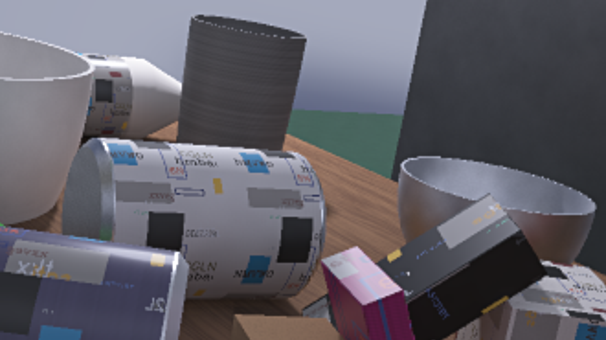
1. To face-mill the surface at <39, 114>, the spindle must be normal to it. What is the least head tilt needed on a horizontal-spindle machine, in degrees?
around 2°
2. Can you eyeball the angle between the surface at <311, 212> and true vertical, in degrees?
around 28°
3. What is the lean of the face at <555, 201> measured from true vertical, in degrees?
around 5°
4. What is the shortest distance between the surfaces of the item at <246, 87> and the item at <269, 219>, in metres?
around 0.191 metres
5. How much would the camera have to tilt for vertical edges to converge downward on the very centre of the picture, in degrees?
around 77°
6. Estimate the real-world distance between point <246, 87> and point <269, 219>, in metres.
around 0.268 metres
